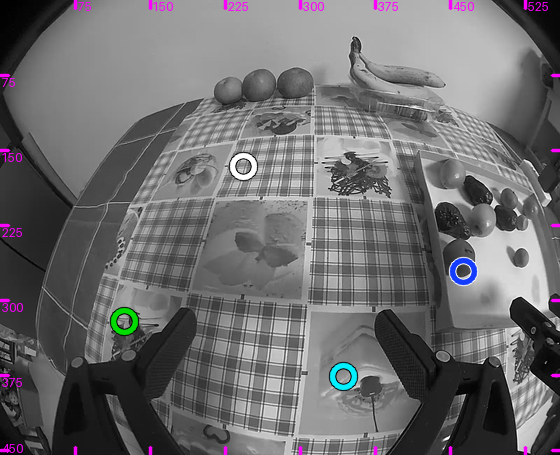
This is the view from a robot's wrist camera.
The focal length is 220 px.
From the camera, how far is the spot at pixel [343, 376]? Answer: Roughly 15.2 cm.
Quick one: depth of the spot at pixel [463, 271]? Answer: It's 15.6 cm away.
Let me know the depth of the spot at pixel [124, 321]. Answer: Depth: 19.6 cm.
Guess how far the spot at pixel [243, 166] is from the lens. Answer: Looks like 28.7 cm.
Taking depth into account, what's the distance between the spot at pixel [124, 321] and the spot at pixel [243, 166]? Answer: Best guess: 26.2 cm.
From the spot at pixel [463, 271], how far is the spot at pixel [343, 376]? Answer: Looks like 15.3 cm.
